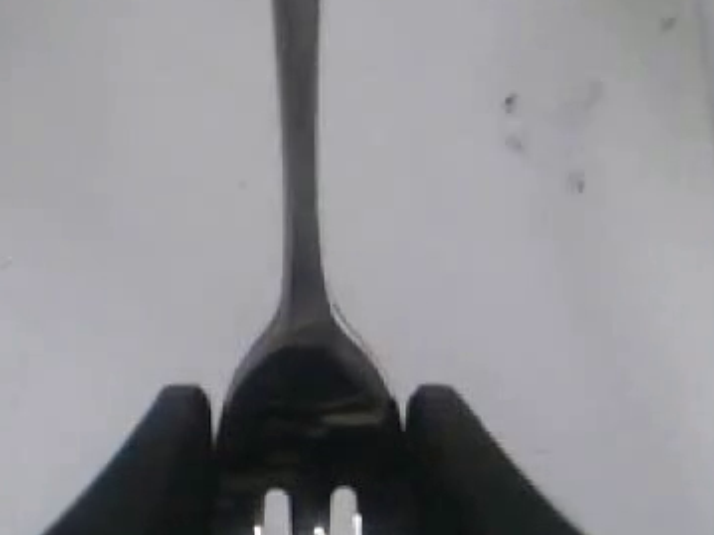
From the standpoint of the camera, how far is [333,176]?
7.16 inches

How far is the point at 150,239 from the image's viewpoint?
179 mm

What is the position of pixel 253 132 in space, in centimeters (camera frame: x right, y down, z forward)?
(-1.9, -2.5, 18.0)

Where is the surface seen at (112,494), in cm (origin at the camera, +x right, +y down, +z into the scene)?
(-2.2, 2.1, 9.0)

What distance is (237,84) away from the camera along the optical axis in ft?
0.591

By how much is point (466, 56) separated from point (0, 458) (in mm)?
113

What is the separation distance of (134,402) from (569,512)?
0.268 ft

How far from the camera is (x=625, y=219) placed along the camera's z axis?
18.7cm

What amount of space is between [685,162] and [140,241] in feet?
0.336

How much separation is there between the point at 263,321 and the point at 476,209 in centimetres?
4.5

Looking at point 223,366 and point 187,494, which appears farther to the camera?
point 223,366

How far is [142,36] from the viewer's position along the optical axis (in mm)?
178

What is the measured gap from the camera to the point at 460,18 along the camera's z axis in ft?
0.603

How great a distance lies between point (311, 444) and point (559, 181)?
0.094 m

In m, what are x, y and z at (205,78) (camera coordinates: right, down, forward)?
(-0.028, -0.035, 0.180)

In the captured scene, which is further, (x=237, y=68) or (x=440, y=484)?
(x=237, y=68)

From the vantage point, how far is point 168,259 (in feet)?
0.588

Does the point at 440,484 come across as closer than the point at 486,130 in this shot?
Yes

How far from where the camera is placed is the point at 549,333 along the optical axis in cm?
18.6

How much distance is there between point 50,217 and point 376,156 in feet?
0.202

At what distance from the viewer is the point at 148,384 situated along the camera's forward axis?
0.179 metres
